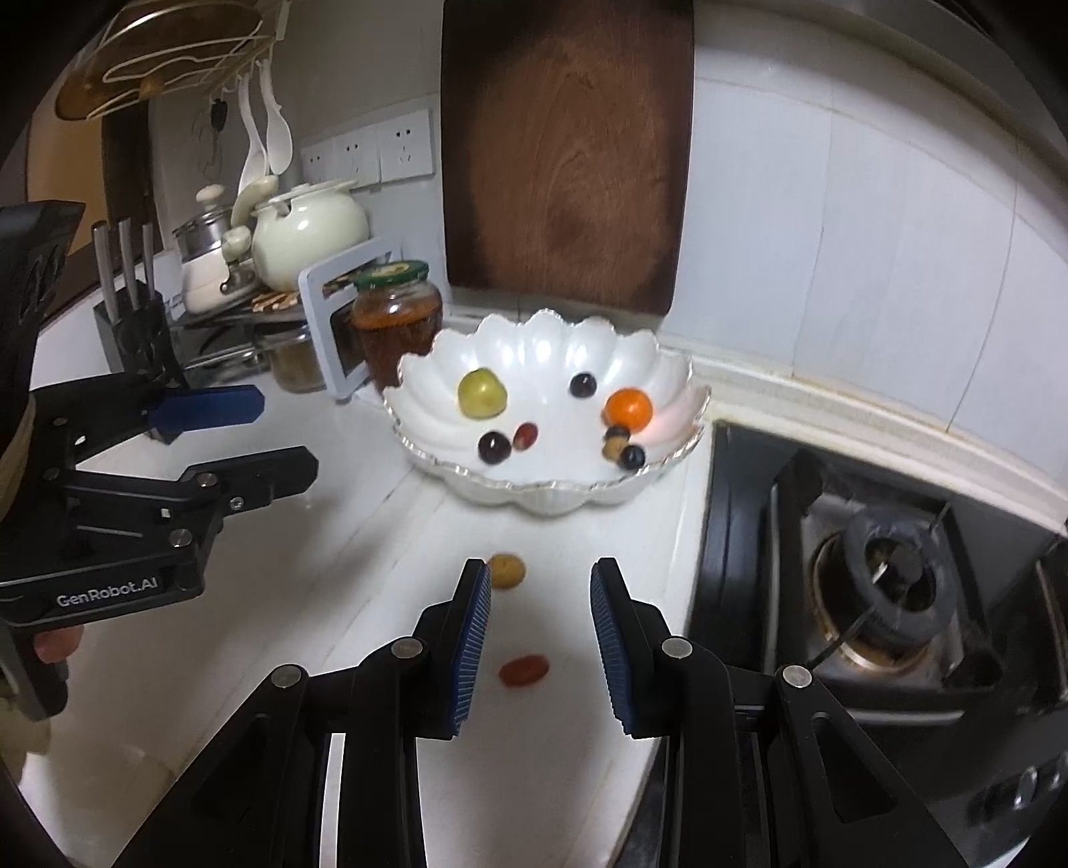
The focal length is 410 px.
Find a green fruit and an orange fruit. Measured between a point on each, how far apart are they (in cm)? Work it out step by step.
Green fruit: pixel (480, 393), depth ≈ 38.1 cm
Orange fruit: pixel (628, 408), depth ≈ 36.6 cm
Offset across the image ≈ 13.7 cm
Depth offset = 38.1 − 36.6 = 1.5 cm
Total distance = √(offset across the image² + depth offset²) = √(13.7² + 1.5²) = 13.8 cm
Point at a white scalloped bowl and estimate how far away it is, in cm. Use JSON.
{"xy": [535, 356], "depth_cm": 46.1}
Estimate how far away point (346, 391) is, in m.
0.439
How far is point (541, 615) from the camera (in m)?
0.256
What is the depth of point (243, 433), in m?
0.416
